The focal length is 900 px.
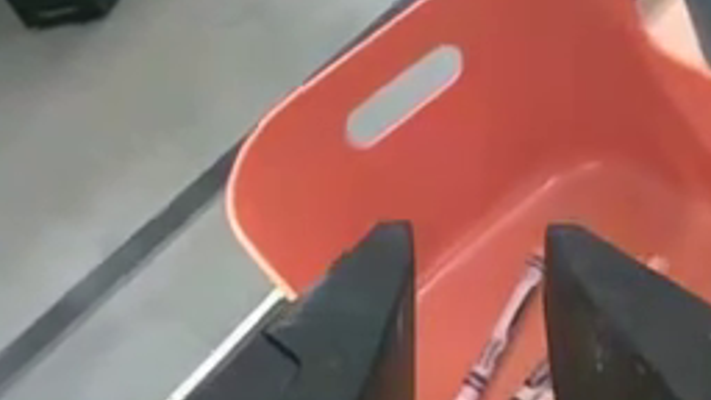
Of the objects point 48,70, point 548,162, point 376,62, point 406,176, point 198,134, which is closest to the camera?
point 376,62

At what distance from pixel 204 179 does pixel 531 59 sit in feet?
4.935

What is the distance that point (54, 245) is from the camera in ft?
6.124

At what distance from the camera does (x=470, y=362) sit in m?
0.380

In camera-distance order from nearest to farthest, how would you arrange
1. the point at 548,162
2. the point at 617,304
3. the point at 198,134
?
the point at 617,304, the point at 548,162, the point at 198,134

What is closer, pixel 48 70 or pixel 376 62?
pixel 376 62

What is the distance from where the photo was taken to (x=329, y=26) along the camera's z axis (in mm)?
2032

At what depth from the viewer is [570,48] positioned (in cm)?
38.1

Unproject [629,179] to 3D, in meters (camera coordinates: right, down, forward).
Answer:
(0.126, -0.010, 0.408)

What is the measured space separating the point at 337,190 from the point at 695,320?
0.966 ft

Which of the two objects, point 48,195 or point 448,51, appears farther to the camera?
point 48,195

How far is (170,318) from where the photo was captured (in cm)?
163.3

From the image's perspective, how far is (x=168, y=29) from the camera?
2.244 metres

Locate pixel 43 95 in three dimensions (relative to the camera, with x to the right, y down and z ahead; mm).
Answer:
(-765, -259, 2230)

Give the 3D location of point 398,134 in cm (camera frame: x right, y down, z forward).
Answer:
(1.8, -2.8, 37.6)

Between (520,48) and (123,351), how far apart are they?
1365 millimetres

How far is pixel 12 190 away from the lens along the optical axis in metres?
2.032

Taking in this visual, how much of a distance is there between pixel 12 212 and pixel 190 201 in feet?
1.459

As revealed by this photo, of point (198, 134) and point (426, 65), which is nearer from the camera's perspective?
point (426, 65)

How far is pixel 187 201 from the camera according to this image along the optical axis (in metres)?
1.813

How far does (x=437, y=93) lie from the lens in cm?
37.9

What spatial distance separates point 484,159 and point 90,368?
1360 mm
